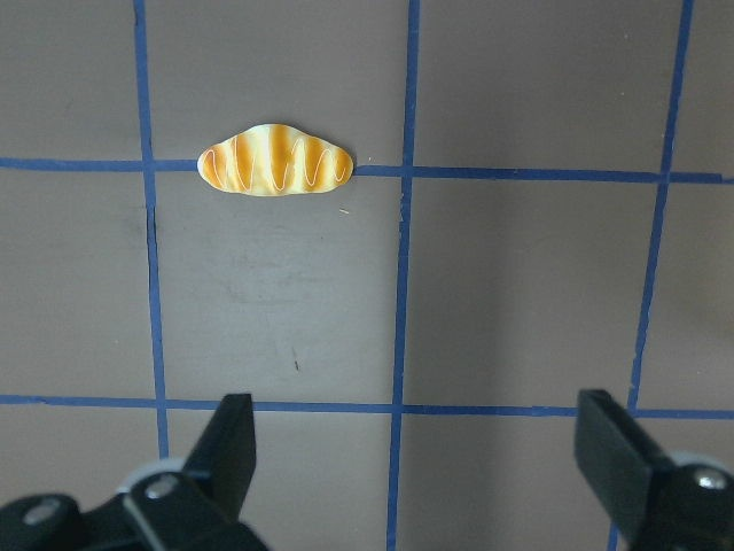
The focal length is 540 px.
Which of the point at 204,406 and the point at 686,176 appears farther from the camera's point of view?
the point at 204,406

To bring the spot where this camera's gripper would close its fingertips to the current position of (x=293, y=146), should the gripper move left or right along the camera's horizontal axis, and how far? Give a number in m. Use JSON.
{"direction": "left", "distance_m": 0.083}

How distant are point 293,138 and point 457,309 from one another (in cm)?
22.2

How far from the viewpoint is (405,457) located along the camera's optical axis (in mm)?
556

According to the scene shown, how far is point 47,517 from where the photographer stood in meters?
0.09

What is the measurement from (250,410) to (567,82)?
44.6 centimetres

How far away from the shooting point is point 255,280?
51.6 centimetres

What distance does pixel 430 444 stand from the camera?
55.3 cm

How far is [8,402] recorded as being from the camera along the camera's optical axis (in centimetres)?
54.2

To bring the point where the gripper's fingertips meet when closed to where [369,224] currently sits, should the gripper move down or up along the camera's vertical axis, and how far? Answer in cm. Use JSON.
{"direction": "up", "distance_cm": 8.5}

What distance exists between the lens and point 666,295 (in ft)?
1.70

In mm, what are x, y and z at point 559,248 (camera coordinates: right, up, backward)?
(173, 24, -510)

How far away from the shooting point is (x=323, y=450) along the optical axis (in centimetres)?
55.4

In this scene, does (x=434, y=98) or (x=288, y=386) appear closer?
(x=434, y=98)

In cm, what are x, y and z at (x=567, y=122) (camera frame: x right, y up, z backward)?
(17.2, 13.7, -48.5)

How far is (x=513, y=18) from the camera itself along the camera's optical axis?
0.47 m

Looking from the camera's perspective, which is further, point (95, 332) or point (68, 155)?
point (95, 332)

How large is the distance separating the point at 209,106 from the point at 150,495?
445mm

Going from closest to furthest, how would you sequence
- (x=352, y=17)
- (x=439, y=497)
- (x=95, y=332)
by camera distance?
1. (x=352, y=17)
2. (x=95, y=332)
3. (x=439, y=497)

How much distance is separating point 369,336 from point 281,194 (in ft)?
0.53

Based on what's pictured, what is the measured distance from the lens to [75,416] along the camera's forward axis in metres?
0.55

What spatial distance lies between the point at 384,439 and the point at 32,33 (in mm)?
498

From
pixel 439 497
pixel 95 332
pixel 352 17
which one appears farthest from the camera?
pixel 439 497

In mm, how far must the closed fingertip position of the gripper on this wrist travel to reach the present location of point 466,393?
399

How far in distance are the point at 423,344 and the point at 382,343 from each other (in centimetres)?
4.1

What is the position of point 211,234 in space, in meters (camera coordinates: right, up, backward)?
(-0.156, 0.037, -0.507)

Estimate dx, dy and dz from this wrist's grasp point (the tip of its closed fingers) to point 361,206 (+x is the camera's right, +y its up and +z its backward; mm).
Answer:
(-25, 102, -342)
